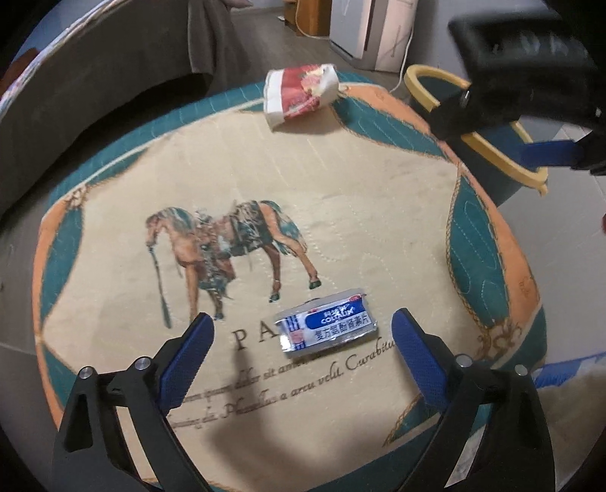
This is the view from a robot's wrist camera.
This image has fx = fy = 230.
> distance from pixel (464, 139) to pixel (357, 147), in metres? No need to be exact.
0.12
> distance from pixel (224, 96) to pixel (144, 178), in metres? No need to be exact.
0.13
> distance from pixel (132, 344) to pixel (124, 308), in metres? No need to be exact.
0.03
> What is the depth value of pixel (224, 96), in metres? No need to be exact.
0.22
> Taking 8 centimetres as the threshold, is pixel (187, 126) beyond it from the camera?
yes
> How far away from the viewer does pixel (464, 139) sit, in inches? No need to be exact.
7
